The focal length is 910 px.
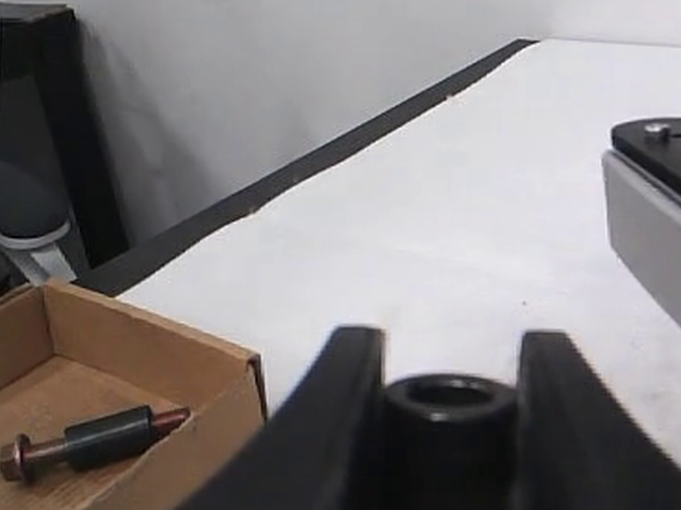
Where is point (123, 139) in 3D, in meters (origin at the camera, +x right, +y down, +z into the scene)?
(-0.324, -0.176, 1.407)

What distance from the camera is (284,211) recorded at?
1.976ft

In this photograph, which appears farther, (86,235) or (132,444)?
(86,235)

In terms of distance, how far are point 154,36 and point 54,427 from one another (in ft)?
2.862

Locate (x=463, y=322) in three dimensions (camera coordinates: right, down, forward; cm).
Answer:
(6.0, 3.3, 45.0)

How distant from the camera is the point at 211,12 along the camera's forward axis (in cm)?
112.4

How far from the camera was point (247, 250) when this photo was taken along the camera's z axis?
0.565 metres

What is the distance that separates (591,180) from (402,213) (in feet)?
0.395

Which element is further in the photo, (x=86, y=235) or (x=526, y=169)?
(x=86, y=235)

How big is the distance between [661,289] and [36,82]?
1.262 metres

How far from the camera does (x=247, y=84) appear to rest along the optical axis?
1156mm

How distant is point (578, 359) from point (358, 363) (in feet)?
0.085

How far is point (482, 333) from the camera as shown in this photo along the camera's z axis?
440 mm

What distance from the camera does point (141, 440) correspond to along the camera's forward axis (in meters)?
0.409

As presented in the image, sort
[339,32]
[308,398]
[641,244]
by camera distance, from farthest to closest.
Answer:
[339,32]
[641,244]
[308,398]

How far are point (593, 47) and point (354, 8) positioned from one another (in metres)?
0.289

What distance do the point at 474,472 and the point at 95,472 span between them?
33.1 cm

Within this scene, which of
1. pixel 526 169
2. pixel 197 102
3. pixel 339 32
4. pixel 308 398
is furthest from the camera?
pixel 197 102

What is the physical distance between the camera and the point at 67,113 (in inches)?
53.50

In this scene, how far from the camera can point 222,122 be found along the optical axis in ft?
4.033

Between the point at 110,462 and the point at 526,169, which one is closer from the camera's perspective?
the point at 110,462

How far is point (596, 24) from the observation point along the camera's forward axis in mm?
789

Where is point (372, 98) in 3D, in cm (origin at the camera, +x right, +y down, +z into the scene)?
(3.6, -17.6, 102.3)
